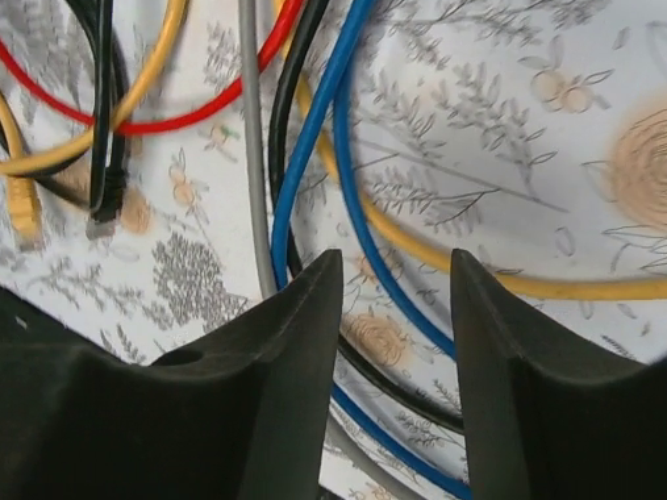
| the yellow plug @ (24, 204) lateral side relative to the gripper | left |
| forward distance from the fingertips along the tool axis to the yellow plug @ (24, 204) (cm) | 9.2 |
